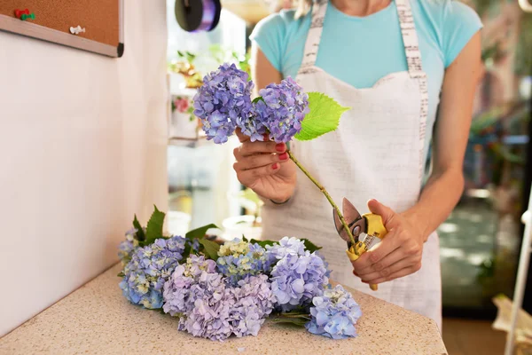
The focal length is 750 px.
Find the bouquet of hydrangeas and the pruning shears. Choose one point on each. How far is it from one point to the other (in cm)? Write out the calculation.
Bouquet of hydrangeas: pixel (232, 282), depth ≈ 117.7 cm
Pruning shears: pixel (360, 231), depth ≈ 124.8 cm
Offset in the image plane ≈ 22.3 cm
Depth offset = 124.8 − 117.7 = 7.1 cm
Distance = √(offset in the image plane² + depth offset²) = √(22.3² + 7.1²) = 23.4 cm
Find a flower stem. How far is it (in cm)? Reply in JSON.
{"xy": [325, 194], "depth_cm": 117.2}
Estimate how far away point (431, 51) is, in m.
1.58
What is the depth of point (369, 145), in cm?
160.7
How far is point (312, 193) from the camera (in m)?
1.64
